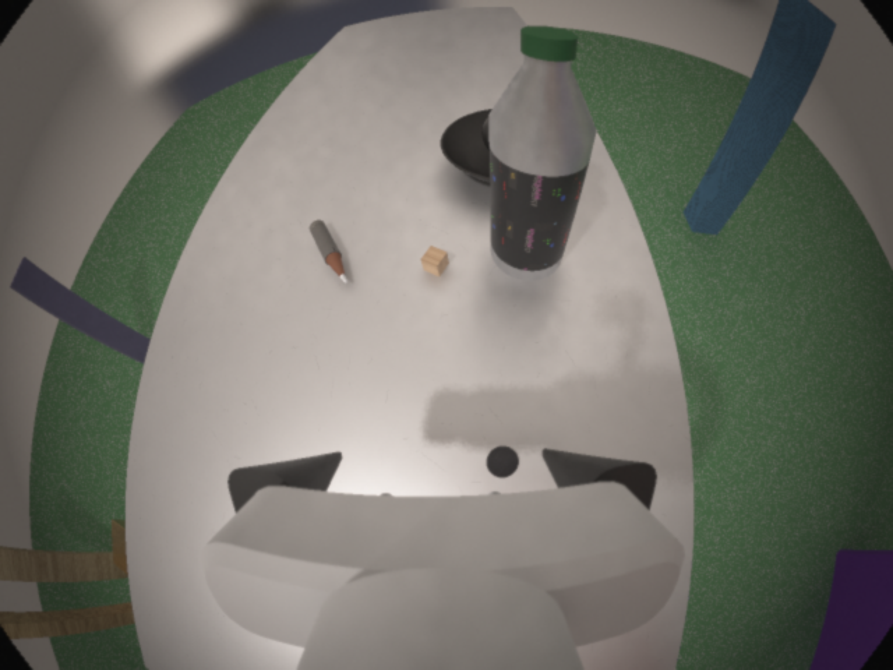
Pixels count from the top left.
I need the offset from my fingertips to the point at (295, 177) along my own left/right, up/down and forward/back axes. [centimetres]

left: 20.2 centimetres, up: 25.9 centimetres, forward: 24.8 centimetres

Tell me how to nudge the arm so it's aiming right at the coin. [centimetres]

right: 4.4 centimetres, down: 3.4 centimetres

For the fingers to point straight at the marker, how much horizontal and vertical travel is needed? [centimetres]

left: 11.0 centimetres, up: 13.5 centimetres

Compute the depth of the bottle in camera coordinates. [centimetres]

approximately 16.1 centimetres

